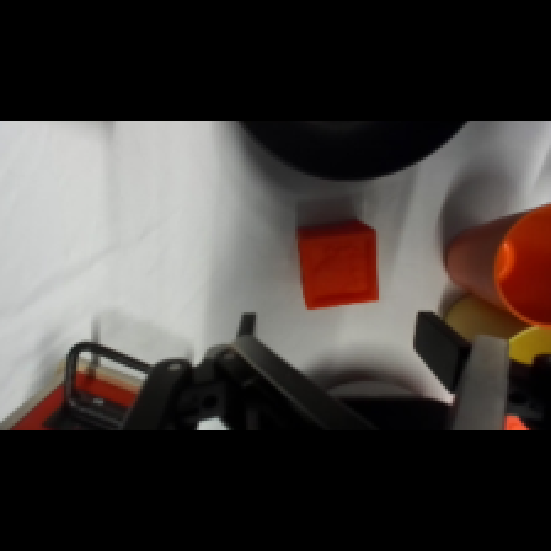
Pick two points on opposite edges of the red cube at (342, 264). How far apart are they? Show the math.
Physical size ≈ 5.5 cm
Edge pixels: (301, 269), (374, 261)
Size in pixels = √((374 − 301)² + (269 − 261)²) = 73 px
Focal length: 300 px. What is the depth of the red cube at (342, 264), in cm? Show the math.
Depth = focal length × physical size / size in pixels = 300 × 5.5 / 73 = 22.6 cm
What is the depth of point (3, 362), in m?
0.307
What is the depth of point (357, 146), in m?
0.232
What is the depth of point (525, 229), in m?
0.241
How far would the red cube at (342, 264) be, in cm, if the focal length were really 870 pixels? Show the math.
Depth = focal length × physical size / size in pixels = 870 × 5.5 / 73 = 65.5 cm
